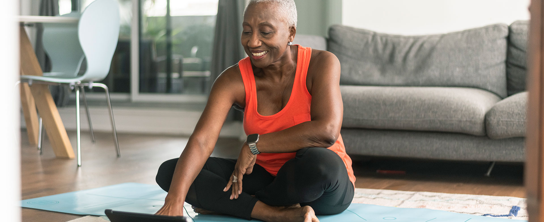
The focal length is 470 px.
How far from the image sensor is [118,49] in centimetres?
483

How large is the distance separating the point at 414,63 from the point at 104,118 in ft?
10.3

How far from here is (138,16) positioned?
183 inches

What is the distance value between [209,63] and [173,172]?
320 cm

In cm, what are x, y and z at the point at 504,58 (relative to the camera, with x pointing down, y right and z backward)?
(-30, 134, -269)

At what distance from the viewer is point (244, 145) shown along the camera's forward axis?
138cm

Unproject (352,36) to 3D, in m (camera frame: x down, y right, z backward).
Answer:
(-0.48, 0.52, -3.04)

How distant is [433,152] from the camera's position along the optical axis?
7.31 ft

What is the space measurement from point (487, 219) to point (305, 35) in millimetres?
1578

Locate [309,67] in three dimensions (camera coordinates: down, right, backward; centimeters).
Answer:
(-14, 12, -151)

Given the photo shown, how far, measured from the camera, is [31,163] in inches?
105

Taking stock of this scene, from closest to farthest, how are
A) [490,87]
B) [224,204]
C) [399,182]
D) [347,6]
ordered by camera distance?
[224,204] < [399,182] < [490,87] < [347,6]

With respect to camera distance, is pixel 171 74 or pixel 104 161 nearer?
pixel 104 161

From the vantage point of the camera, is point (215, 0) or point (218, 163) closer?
point (218, 163)

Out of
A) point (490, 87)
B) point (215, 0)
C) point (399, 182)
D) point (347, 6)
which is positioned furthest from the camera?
point (215, 0)

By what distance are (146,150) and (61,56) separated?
935 millimetres

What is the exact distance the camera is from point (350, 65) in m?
2.95

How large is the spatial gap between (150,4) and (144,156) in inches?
84.2

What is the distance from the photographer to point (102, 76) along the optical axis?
2990 millimetres

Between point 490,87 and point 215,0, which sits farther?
point 215,0

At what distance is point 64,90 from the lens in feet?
15.6

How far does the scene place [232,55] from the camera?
409 cm

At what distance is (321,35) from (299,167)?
9.15ft
